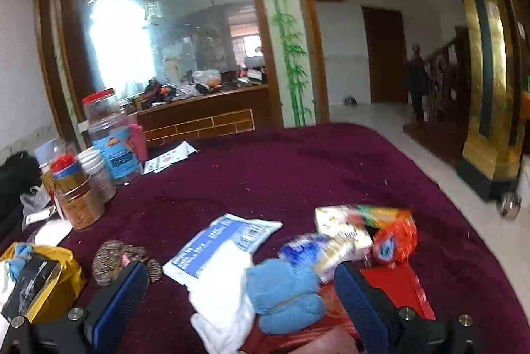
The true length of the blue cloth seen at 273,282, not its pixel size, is 1.9 in.
